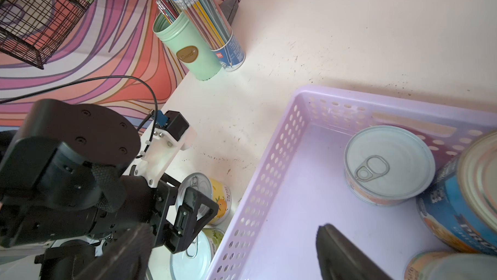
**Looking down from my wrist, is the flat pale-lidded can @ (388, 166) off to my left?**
Nope

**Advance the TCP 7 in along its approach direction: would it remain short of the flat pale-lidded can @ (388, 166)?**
Nope

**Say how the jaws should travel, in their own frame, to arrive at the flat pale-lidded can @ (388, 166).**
Right 6.3 in, down 1.2 in and forward 3.8 in

